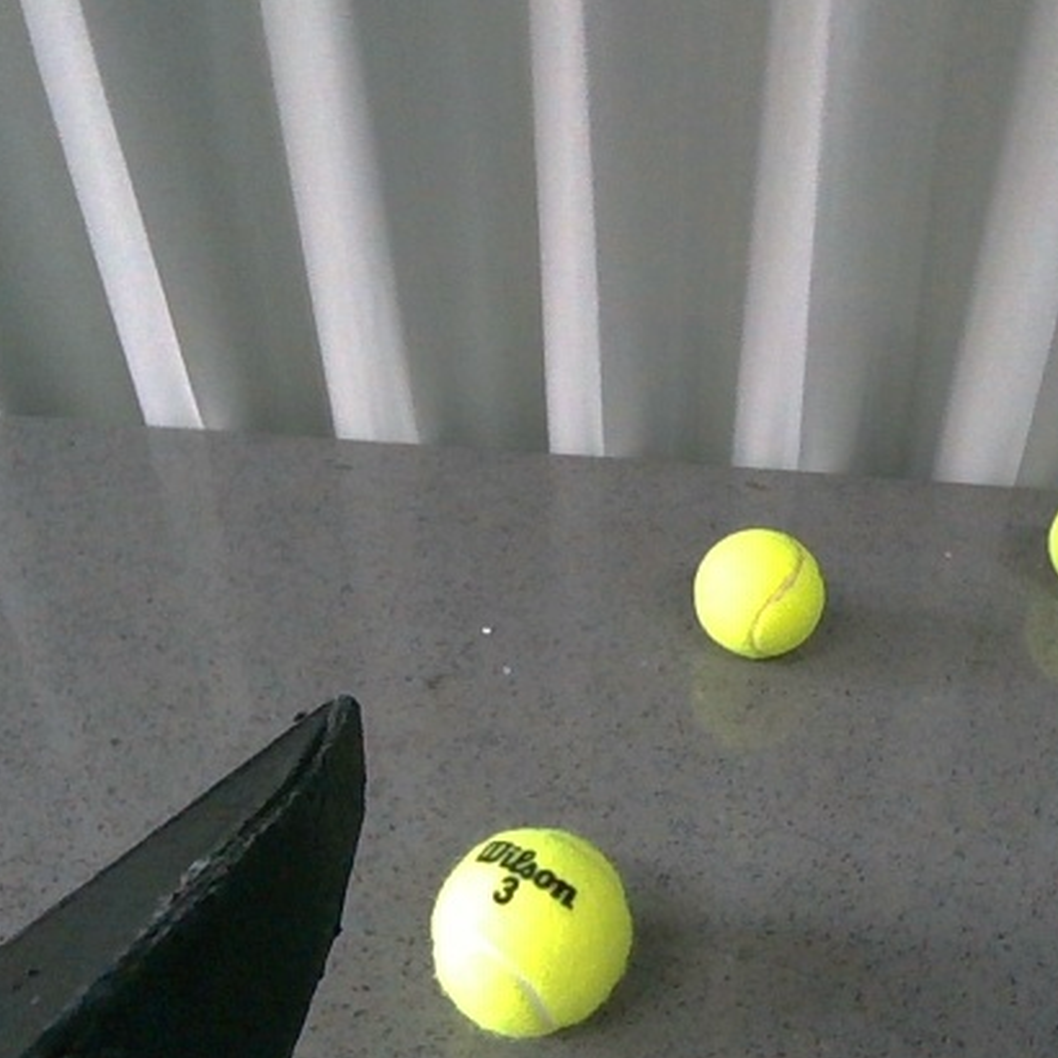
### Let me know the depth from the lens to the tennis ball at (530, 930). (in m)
Estimated at 0.329 m.

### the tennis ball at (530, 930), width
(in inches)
That'd be about 2.6 in.

